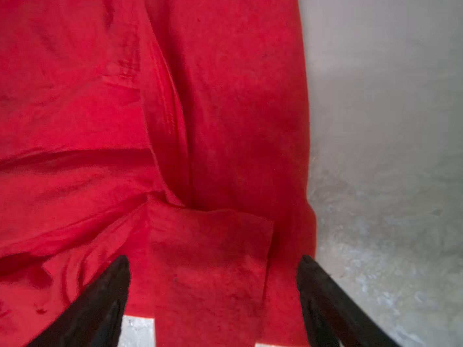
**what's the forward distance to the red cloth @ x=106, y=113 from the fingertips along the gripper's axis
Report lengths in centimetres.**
About 10.8 centimetres along the axis.

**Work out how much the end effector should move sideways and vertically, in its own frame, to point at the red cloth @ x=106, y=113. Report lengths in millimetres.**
Go 83 millimetres to the left and 33 millimetres up.

